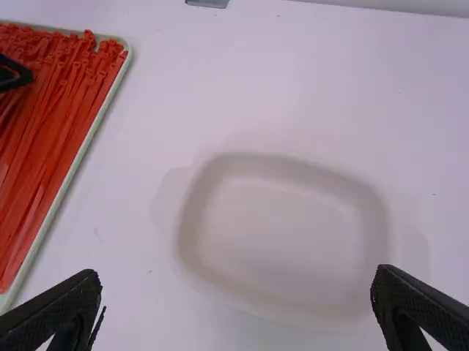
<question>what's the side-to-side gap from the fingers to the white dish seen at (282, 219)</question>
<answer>Roughly 0.046 metres right.</answer>
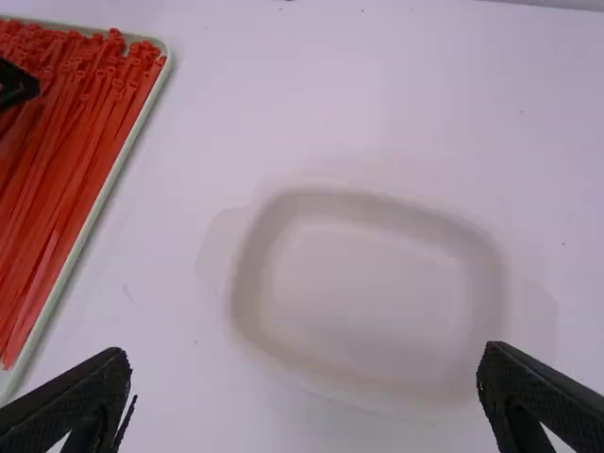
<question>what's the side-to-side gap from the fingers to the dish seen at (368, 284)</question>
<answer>Roughly 0.049 metres right.</answer>
